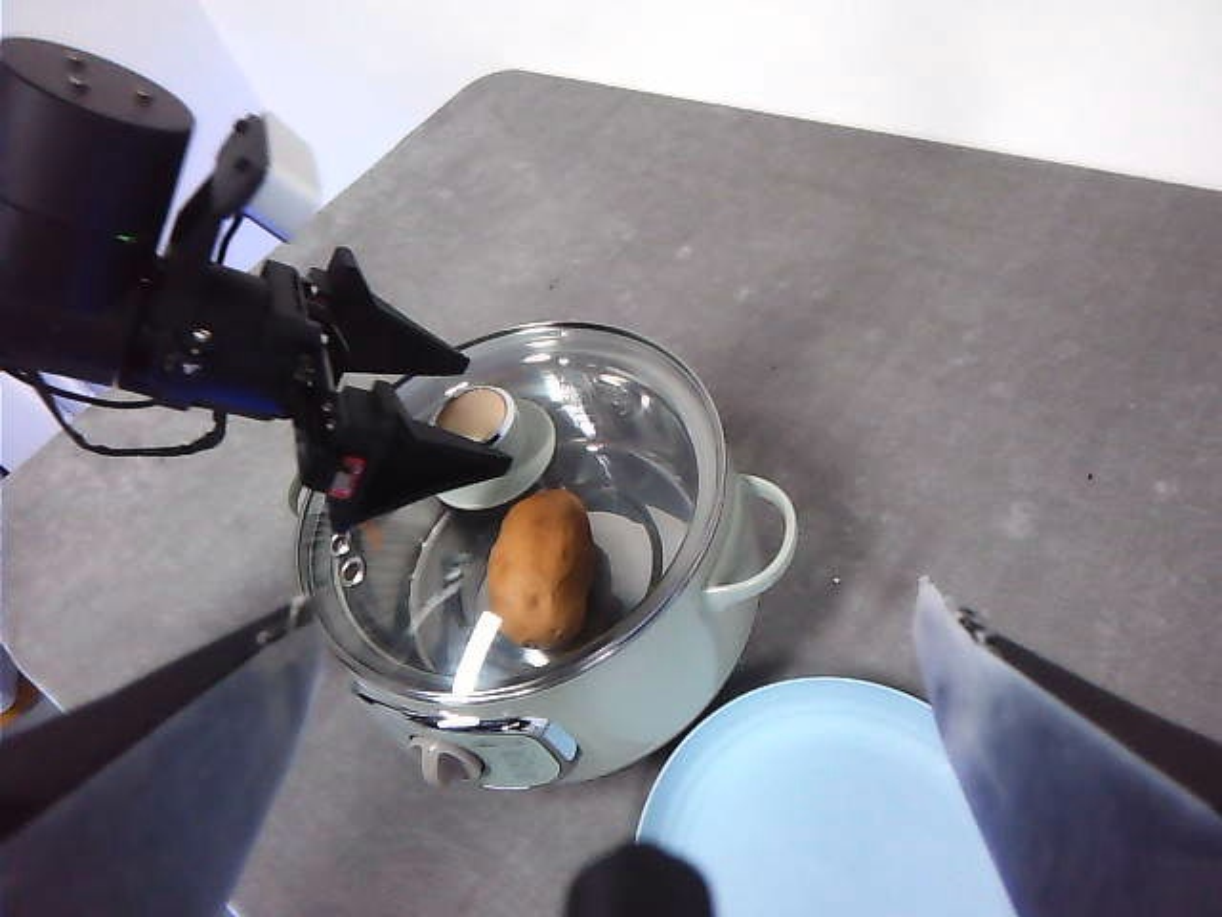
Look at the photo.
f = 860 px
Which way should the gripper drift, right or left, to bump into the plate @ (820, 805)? right
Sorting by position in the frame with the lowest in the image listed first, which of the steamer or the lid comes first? the steamer
